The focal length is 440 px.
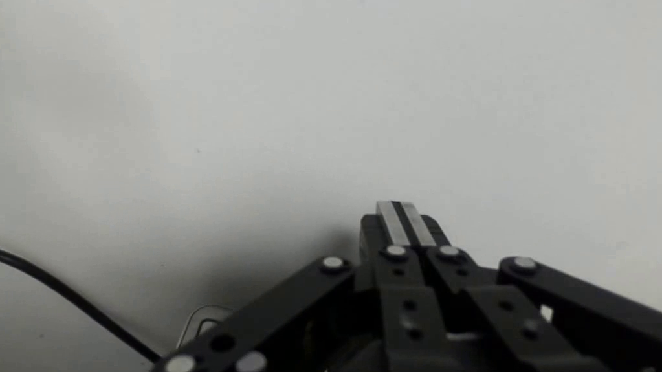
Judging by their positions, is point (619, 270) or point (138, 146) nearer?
point (138, 146)

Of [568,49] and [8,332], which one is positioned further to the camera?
[8,332]

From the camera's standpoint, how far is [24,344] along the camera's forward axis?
351 millimetres

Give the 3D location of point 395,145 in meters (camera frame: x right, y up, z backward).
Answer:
(0.031, 0.020, -0.219)

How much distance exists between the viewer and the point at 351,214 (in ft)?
0.81

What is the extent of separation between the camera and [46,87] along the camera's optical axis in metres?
0.21

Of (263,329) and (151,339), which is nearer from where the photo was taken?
(263,329)

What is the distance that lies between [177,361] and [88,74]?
0.566 ft

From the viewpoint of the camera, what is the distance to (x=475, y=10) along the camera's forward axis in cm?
17.9

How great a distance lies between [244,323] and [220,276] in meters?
0.20

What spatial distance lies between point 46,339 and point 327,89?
1.027 ft

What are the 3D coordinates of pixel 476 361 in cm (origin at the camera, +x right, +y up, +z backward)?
(3.0, -3.6, -9.3)

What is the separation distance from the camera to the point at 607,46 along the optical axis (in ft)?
0.60

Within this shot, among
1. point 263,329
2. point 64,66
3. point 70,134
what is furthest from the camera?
point 70,134

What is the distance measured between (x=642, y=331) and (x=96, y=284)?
0.30 m

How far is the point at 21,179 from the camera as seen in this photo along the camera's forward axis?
0.25 meters

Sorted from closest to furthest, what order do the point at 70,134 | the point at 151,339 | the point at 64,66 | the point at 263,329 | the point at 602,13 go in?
the point at 263,329 → the point at 602,13 → the point at 64,66 → the point at 70,134 → the point at 151,339

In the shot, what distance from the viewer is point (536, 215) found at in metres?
0.24

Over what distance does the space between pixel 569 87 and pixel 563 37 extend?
0.02 metres

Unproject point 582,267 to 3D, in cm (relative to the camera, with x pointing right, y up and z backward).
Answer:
(14.0, -4.5, -25.6)

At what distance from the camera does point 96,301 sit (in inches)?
12.19

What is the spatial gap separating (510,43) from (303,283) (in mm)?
138

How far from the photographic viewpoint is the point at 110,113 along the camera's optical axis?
218 millimetres
